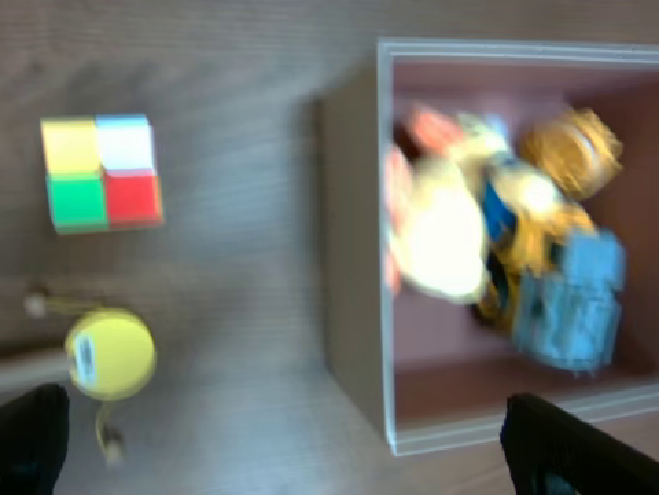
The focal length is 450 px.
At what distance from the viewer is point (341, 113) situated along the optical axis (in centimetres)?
25.1

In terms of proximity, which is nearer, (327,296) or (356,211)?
(356,211)

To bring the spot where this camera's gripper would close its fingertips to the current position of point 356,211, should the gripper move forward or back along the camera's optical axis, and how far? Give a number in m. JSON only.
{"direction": "forward", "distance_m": 0.142}

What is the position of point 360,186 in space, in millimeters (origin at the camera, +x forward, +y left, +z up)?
(230, -15, 31)

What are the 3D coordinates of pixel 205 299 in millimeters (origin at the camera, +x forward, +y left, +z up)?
(275, 78, -32)

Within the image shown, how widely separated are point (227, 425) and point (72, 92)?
225 mm

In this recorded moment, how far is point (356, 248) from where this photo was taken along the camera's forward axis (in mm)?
240

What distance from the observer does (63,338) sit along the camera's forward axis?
0.823 feet

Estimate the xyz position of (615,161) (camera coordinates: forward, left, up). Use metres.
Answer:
(0.308, -0.186, 0.056)

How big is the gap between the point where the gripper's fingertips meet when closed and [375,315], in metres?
0.131

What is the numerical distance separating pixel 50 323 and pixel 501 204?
10.64 inches

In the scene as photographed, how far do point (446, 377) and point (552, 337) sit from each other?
0.070m

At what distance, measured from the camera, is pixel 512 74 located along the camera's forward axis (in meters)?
0.260

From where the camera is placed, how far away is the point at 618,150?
12.02 inches

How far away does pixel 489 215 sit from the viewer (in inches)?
10.28

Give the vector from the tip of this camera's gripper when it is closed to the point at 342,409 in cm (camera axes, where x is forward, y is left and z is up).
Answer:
(21.9, -1.8, -7.9)

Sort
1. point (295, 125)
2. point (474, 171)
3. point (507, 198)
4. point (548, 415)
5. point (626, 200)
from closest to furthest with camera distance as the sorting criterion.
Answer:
point (548, 415)
point (507, 198)
point (474, 171)
point (295, 125)
point (626, 200)

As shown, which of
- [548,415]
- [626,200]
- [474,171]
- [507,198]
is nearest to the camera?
[548,415]

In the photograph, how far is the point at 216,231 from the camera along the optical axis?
10.73 inches

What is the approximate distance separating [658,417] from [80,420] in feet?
1.517

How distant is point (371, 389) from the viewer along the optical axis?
234mm

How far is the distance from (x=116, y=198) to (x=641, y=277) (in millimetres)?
314

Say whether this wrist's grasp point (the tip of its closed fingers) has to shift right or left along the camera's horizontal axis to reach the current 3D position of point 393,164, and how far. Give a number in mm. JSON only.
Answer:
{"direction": "right", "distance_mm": 39}

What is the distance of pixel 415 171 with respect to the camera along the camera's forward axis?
0.827 ft

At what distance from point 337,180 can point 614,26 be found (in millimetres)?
253

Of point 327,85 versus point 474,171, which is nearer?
point 474,171

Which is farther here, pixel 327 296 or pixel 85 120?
pixel 327 296
